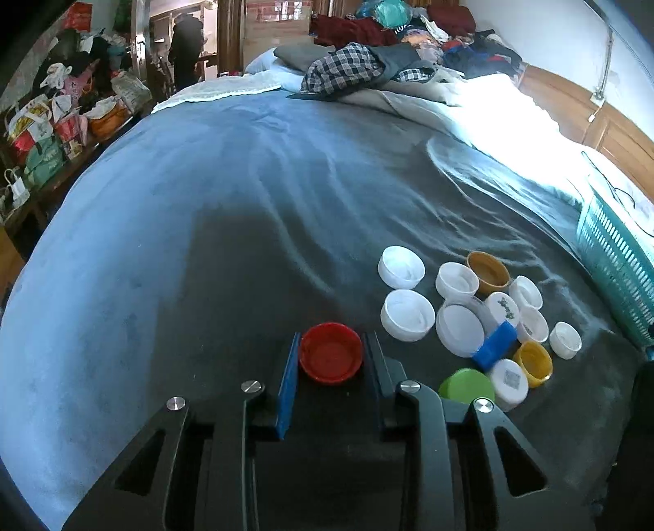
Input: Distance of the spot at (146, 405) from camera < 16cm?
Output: yes
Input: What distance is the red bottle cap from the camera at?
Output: 11.4cm
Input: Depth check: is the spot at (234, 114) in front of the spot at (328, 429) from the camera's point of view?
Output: no
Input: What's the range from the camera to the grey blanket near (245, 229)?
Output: 17.5cm
